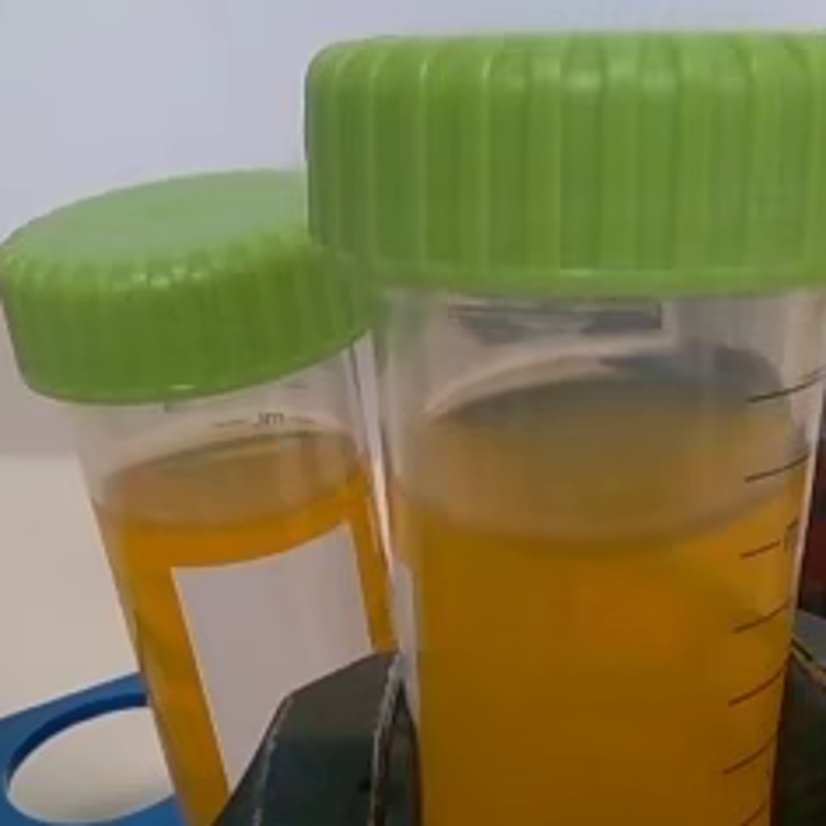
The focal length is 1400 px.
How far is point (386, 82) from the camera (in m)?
0.069
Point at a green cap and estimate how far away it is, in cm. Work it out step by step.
Pixel: (593, 162)
Opposite edges: (610, 36), (610, 295)
Size in the image = 295 − 36 = 259 px
Real size ≈ 1.2 cm
Depth = focal length × real size ÷ size in the image = 1400 × 1.2 ÷ 259 = 6.5 cm
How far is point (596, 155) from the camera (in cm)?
6.6
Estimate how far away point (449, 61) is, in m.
0.068
